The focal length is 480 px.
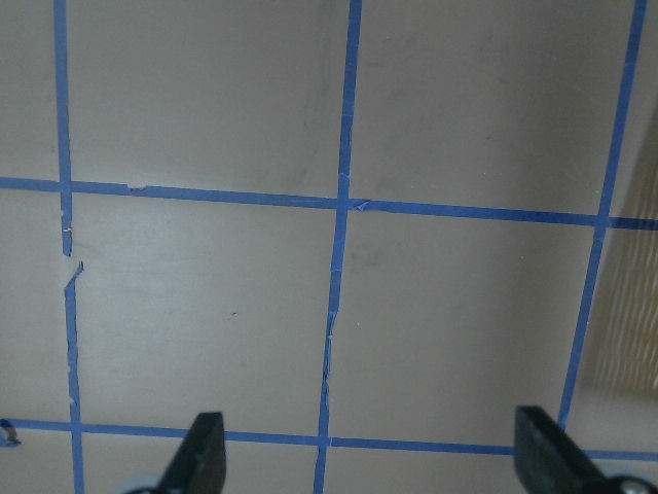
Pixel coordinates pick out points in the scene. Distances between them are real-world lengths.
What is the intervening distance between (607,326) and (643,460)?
160 mm

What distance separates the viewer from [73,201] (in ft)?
1.39

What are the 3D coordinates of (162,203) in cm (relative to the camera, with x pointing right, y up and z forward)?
(-15.4, 3.6, 42.5)

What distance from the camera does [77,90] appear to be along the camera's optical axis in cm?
40.3

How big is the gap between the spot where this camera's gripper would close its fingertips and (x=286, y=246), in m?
0.29

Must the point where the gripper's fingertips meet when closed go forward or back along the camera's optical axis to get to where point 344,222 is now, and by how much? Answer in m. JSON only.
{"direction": "forward", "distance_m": 0.272}

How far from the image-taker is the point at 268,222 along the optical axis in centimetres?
43.1

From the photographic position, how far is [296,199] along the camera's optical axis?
426 mm

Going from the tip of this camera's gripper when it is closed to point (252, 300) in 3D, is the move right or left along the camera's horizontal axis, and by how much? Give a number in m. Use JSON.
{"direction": "left", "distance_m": 0.089}

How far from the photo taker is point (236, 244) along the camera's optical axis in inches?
17.11

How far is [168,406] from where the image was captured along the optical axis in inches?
18.45

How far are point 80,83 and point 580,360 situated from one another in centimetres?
52.4

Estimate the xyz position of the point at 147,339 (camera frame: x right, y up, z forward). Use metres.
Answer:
(-0.179, -0.091, 0.453)

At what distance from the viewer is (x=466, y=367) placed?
1.525ft

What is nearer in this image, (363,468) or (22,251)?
(22,251)

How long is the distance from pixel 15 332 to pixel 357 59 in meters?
0.41

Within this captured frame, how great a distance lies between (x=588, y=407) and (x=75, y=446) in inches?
20.39

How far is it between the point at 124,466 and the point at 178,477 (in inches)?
17.66

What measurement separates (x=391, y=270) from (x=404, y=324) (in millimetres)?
56

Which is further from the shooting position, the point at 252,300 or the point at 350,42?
the point at 252,300

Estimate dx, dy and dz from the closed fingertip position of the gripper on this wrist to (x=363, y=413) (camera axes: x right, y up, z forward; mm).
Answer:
(17, -109, 314)

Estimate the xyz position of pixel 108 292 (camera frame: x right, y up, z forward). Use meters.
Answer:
(-0.211, -0.046, 0.443)

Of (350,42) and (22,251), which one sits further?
(22,251)

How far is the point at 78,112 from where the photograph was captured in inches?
16.03

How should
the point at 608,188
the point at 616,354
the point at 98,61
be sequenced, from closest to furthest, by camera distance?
the point at 98,61
the point at 608,188
the point at 616,354

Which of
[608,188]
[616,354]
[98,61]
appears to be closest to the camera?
[98,61]

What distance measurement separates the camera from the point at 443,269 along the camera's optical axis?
1.453 feet
